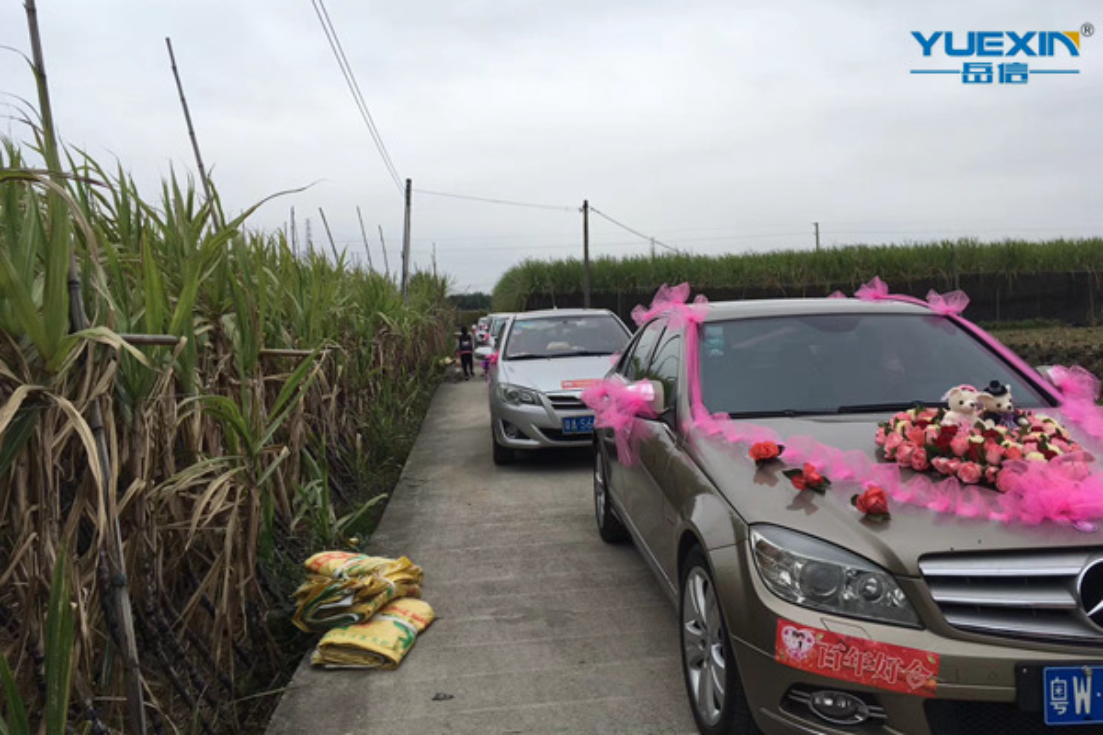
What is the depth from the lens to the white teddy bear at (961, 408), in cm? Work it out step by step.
Opposite edges: (963, 384), (963, 426)
Actual span across the line of sight: about 13.9 cm
Apparent span = 426 - 384 = 42 px
Focal length: about 810 px
Distance = focal length * actual span / apparent span = 810 * 13.9 / 42 = 268.1 cm
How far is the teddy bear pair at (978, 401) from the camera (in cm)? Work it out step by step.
Opposite edges: (941, 400), (1012, 400)
Actual span across the line of sight: about 23.4 cm
Apparent span = 1012 - 941 = 71 px
Distance = focal length * actual span / apparent span = 810 * 23.4 / 71 = 267.0 cm
